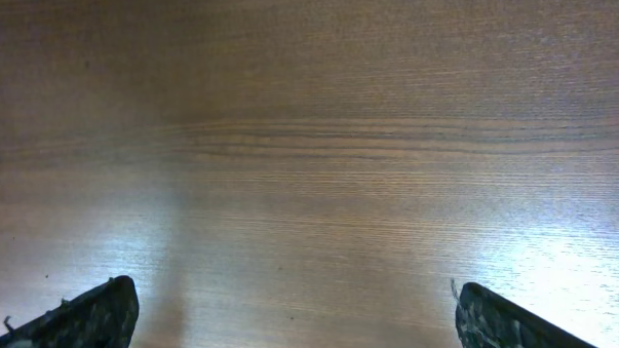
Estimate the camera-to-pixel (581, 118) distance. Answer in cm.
26.6 cm
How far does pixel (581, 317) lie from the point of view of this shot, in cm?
30.4 cm
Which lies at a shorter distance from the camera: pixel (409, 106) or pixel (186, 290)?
pixel (409, 106)
